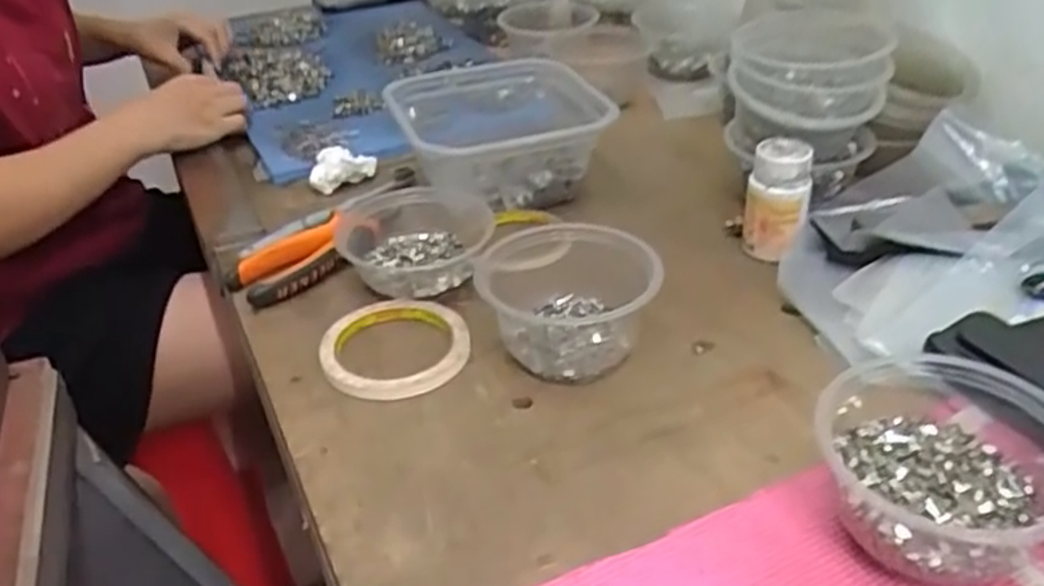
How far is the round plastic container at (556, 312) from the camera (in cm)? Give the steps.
Edge pixels: (473, 283), (662, 283)
Actual span ≈ 12.6 cm
Span in pixels = 662 - 473 = 189 px
Focal length ≈ 860 px
Depth = focal length × actual span / span in pixels = 860 × 12.6 / 189 = 57.3 cm
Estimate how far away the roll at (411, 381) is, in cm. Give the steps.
Edge pixels: (320, 366), (469, 333)
Actual span ≈ 10.2 cm
Span in pixels = √((469 - 320)² + (366 - 333)²) = 153 px
Depth = focal length × actual span / span in pixels = 860 × 10.2 / 153 = 57.3 cm
